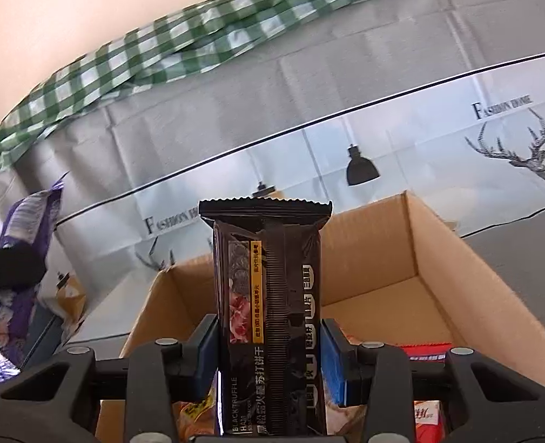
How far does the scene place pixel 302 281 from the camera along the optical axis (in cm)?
12.2

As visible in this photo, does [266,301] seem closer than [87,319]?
Yes

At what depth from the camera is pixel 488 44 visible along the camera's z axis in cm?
61.1

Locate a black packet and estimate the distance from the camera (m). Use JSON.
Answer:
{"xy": [268, 291], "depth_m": 0.121}

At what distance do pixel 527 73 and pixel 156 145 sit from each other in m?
0.694

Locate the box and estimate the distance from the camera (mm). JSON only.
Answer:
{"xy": [463, 269], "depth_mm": 282}

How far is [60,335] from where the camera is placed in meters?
0.637

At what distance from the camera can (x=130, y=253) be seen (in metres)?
0.686

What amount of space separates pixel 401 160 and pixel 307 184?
0.164m

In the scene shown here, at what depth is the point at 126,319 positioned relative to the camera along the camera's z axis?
0.600 metres

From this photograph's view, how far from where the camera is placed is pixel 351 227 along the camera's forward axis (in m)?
0.406

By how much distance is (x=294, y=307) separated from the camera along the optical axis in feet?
0.393

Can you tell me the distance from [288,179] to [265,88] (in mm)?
158

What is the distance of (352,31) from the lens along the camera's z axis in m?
0.633

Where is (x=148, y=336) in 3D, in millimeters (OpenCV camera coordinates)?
(-112, 104, 342)

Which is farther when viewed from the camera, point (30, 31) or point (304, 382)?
point (30, 31)

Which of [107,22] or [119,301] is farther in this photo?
[107,22]

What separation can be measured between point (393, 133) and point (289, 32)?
0.808 ft

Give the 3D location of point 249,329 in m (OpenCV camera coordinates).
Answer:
(-0.007, 0.032, 0.118)
